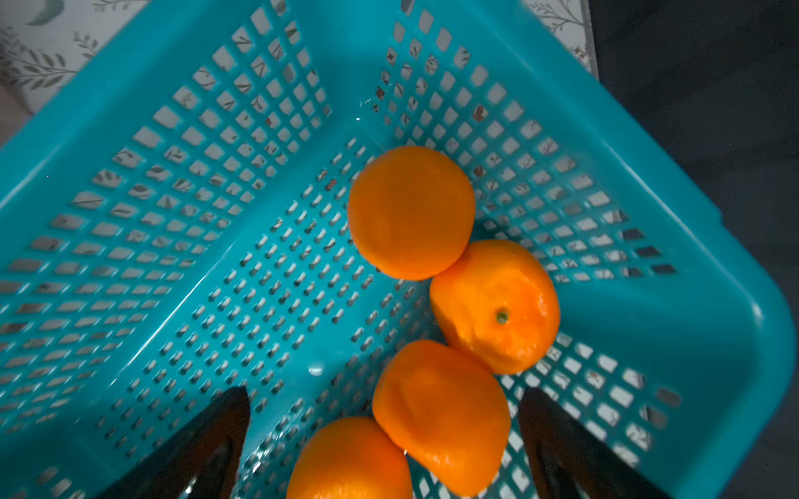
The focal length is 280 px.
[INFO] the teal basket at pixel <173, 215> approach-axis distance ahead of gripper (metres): 0.067
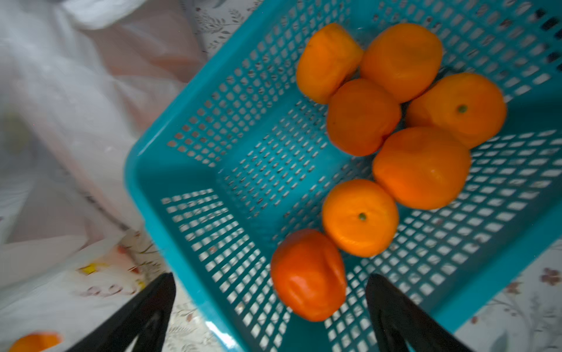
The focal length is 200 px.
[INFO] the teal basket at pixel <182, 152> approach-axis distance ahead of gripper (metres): 0.135
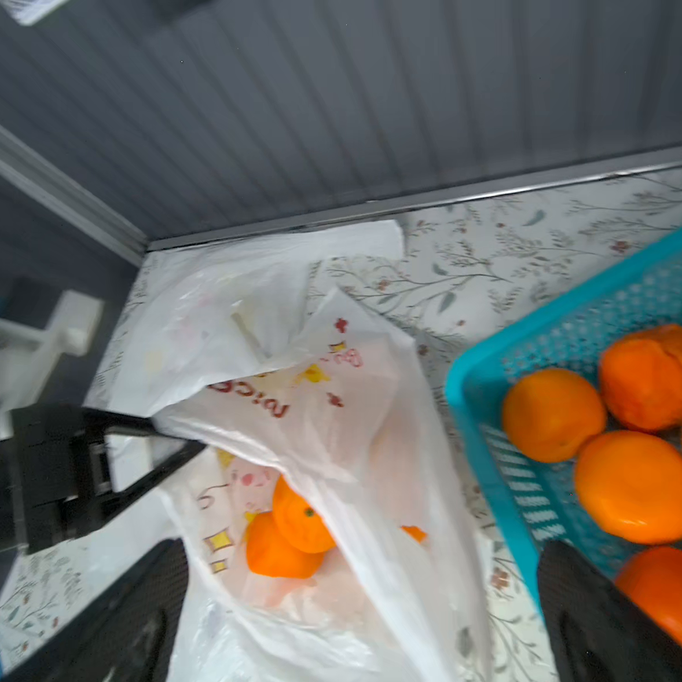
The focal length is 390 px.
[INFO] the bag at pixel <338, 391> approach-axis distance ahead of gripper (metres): 0.228
